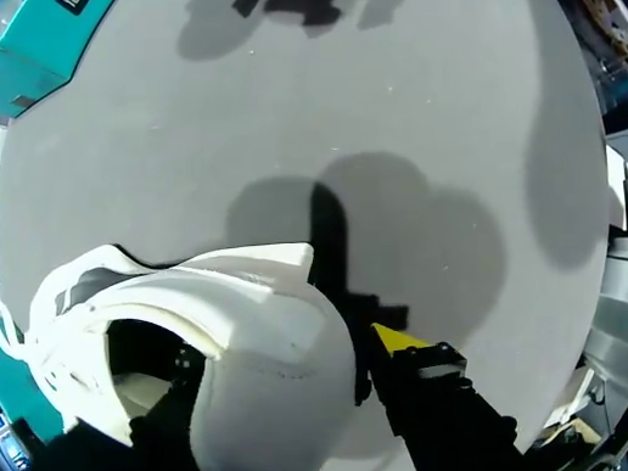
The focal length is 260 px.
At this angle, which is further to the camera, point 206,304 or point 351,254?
point 351,254

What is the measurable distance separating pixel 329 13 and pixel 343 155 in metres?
0.118

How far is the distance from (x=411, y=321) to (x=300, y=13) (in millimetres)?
233

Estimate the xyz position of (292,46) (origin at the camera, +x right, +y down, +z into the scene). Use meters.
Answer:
(-0.017, -0.130, 0.143)

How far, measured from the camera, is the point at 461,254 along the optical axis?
0.467ft

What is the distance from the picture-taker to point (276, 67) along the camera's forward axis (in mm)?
145

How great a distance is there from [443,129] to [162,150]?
0.191 meters

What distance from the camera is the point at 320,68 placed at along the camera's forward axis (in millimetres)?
143

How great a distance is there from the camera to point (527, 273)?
13.8 cm

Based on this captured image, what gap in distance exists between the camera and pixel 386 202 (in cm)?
14.5

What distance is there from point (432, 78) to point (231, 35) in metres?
0.151

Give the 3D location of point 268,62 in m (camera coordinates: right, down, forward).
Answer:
(-0.033, -0.117, 0.145)

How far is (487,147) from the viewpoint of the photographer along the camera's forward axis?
13.6 cm

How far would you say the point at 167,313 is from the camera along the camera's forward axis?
0.242 ft

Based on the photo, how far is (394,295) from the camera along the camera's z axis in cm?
14.7

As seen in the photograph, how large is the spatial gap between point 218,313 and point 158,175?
13.1cm

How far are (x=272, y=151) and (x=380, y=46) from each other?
0.347 ft

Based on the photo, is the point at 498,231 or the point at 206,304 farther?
the point at 498,231

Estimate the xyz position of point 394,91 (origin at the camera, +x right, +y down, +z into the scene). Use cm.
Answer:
(5.0, -9.1, 14.0)

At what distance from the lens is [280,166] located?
14.8 cm
